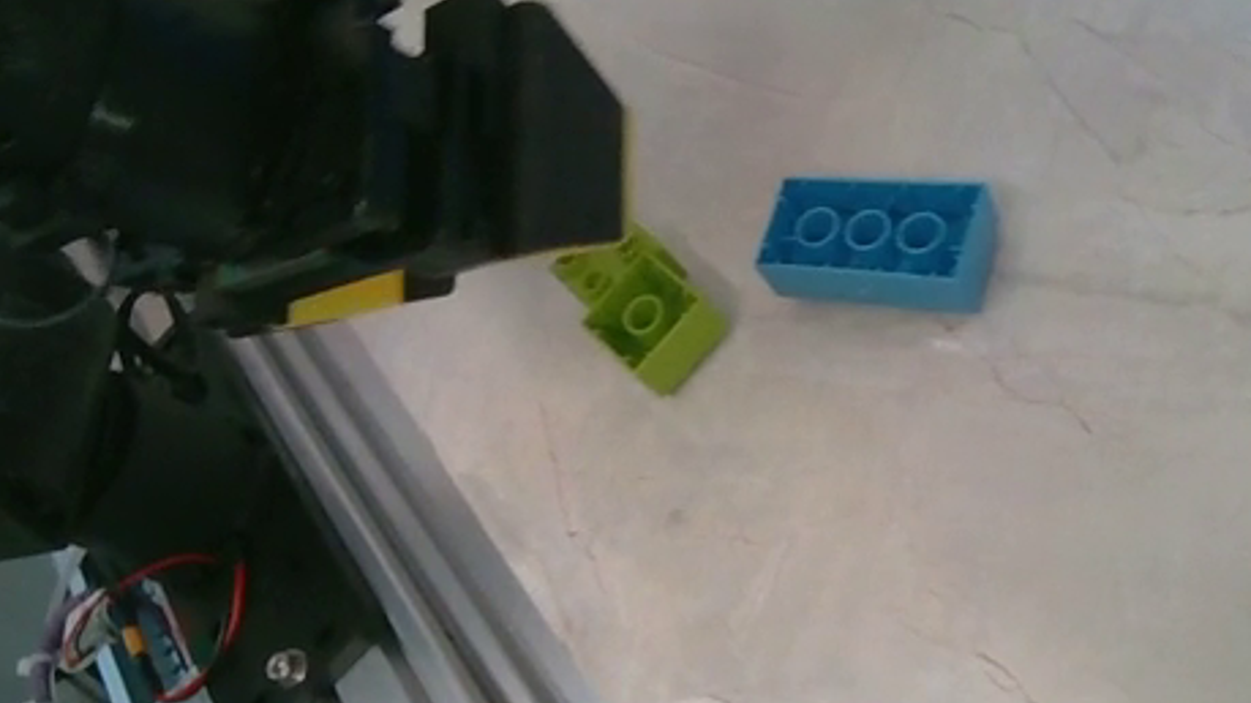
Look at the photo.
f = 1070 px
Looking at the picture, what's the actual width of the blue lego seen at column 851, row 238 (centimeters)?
3.5 centimeters.
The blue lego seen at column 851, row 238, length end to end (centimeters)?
6.7 centimeters.
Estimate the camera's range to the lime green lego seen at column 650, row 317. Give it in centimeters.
34.1 centimeters.
